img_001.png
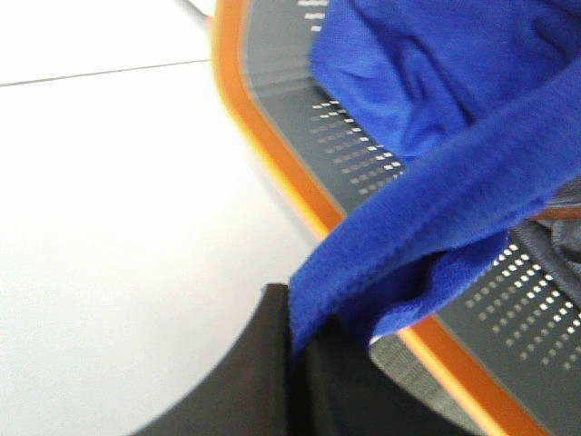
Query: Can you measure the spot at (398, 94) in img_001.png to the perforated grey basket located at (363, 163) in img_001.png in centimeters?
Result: Roughly 5.8 centimeters in a straight line.
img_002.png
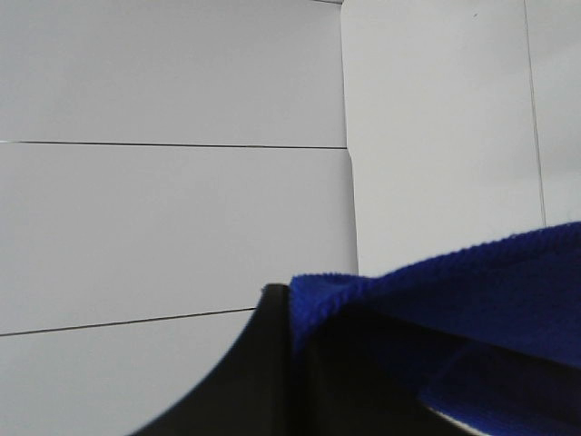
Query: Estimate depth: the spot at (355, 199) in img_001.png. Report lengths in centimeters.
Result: Depth: 32.0 centimeters.
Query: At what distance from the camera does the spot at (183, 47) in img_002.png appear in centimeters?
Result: The depth is 104.1 centimeters.
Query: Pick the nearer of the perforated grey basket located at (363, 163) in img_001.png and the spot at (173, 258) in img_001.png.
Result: That's the perforated grey basket located at (363, 163) in img_001.png.
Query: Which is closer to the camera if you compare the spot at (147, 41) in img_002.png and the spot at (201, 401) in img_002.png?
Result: Should be the spot at (201, 401) in img_002.png.
